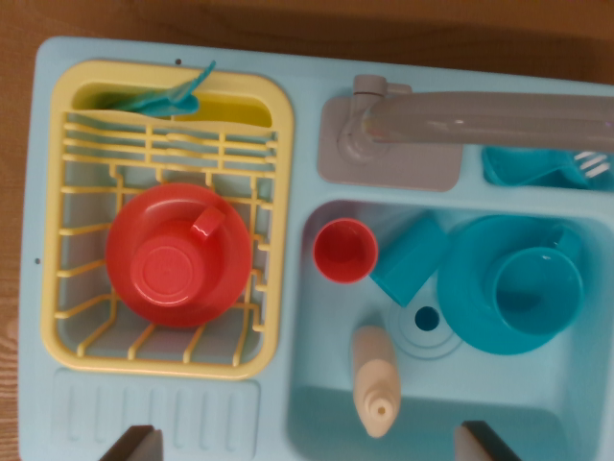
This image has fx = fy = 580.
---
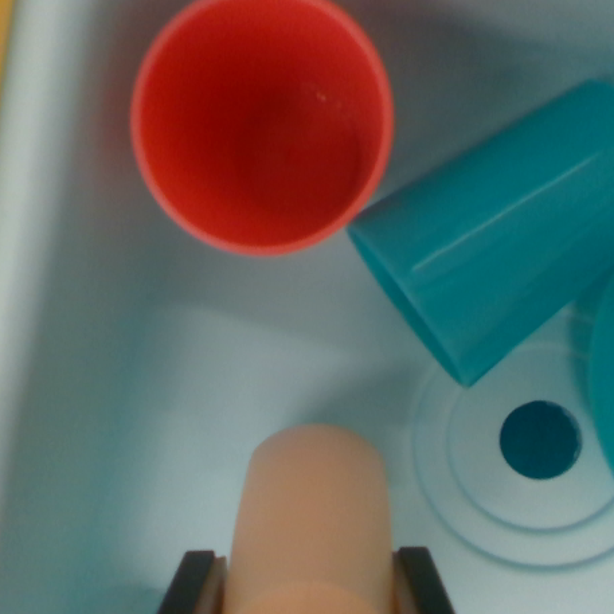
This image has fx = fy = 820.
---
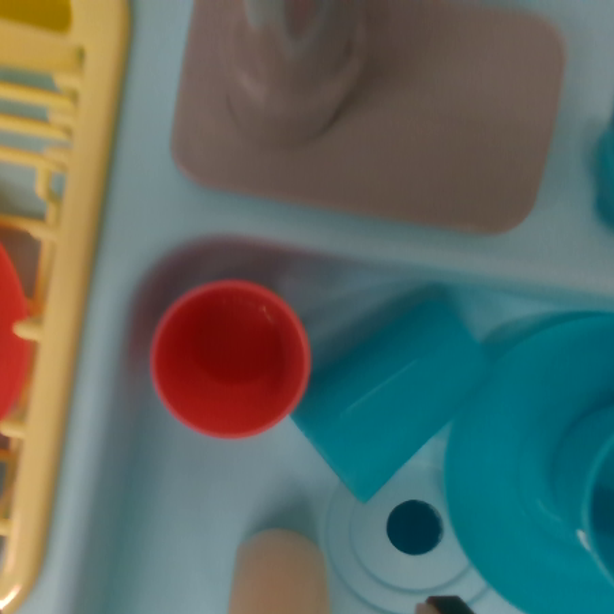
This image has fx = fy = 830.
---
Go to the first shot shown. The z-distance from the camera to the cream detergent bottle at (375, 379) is 34.3 centimeters.
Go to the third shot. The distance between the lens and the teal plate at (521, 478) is 26.1 centimeters.
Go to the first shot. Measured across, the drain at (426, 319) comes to 1.8 centimeters.
